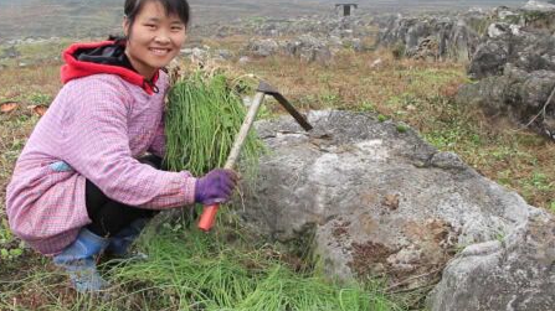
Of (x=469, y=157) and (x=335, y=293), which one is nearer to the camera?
(x=335, y=293)

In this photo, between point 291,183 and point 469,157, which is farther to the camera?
point 469,157

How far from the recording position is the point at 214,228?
3345mm

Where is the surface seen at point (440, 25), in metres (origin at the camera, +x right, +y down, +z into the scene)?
(5.60, -4.49, 20.54)

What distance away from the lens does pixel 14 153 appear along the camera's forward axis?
17.8ft

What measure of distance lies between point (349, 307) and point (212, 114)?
1.30m

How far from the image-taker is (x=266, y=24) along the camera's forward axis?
63787mm

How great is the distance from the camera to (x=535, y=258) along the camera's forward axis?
231cm

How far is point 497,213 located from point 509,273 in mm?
1290

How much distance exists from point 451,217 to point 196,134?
1531 mm

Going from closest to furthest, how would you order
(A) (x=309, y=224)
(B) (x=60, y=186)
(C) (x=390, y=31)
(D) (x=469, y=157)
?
(B) (x=60, y=186) → (A) (x=309, y=224) → (D) (x=469, y=157) → (C) (x=390, y=31)

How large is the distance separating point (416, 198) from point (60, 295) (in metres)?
2.06

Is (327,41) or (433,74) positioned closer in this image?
(433,74)

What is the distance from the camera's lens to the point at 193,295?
2.83 metres

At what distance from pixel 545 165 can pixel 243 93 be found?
16.4 ft

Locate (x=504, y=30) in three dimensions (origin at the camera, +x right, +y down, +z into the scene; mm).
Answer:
(4471, -2469, 11779)

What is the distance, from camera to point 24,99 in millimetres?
8769

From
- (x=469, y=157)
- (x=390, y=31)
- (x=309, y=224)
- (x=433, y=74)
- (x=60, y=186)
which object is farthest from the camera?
(x=390, y=31)

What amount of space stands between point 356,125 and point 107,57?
6.04 ft

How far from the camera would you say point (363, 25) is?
51147mm

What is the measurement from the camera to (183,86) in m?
3.38

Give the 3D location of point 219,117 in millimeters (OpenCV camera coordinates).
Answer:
(-330, -217, 3321)

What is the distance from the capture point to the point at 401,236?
3.33 metres
